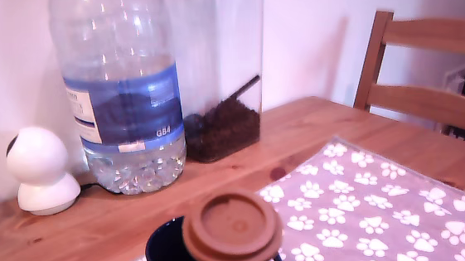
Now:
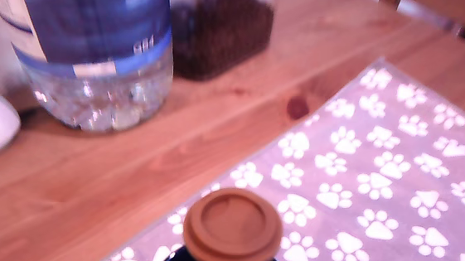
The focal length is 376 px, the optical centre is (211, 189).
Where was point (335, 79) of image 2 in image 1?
[308, 155]
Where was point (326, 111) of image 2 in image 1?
[297, 172]
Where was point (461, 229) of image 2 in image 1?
[399, 239]
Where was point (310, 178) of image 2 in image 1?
[283, 213]
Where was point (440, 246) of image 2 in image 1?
[381, 250]
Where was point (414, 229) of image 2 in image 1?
[360, 239]
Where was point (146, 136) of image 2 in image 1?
[166, 195]
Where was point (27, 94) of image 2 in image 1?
[87, 176]
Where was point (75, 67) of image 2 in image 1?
[119, 145]
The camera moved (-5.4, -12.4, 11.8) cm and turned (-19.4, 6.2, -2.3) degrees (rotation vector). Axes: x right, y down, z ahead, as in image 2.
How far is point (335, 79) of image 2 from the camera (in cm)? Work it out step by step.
In image 1: (308, 155)
Lens distortion: small
Without the rotation = (308, 155) rotated by (19.4, -6.2, 2.3) degrees = (276, 23)
Shift in x = 276 - 335 = -59 px
Pixels from centre = 276 - 211 = 65 px
Depth = (focal length * move right - pixels from centre * move ahead) / shift = (376 * (-5.4) - 65 * 11.8) / (-59) = (-2030.4 - 767) / (-59) = -2797.4 / (-59) = 47.4 cm
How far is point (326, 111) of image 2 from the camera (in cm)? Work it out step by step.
In image 1: (297, 172)
Lens distortion: small
Without the rotation = (297, 172) rotated by (19.4, -6.2, 2.3) degrees = (263, 42)
Shift in y = 42 - 111 = -69 px
Pixels from centre = 42 - 189 = -147 px
Depth = (focal length * move down - pixels from centre * move ahead) / shift = (376 * (-12.4) - (-147) * 11.8) / (-69) = (-4662.4 - (-1734.6)) / (-69) = -2927.8 / (-69) = 42.4 cm
